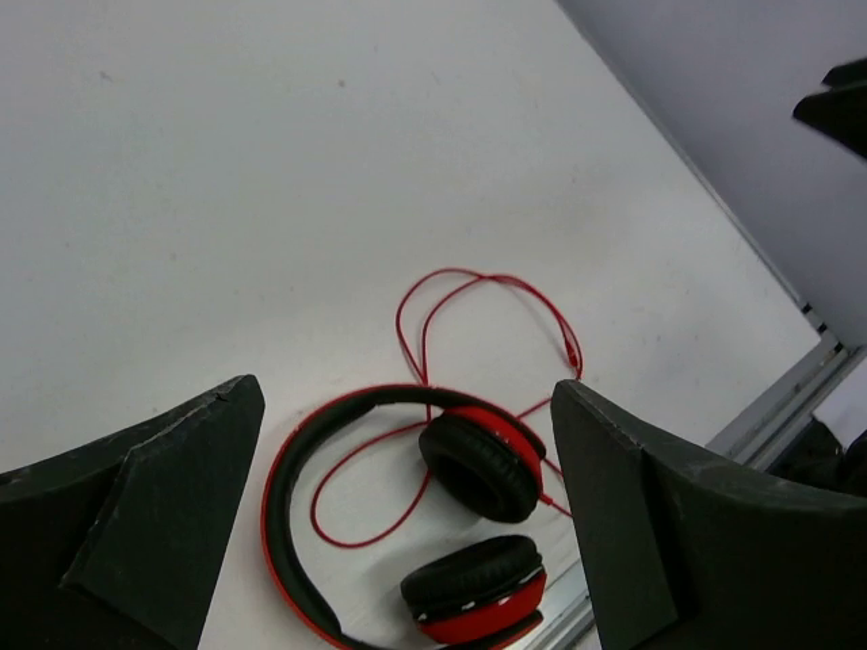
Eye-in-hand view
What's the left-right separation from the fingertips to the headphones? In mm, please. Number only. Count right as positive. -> +36
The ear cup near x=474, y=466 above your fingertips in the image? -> no
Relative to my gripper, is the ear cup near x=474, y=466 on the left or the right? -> right
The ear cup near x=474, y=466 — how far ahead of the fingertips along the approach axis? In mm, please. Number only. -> 65
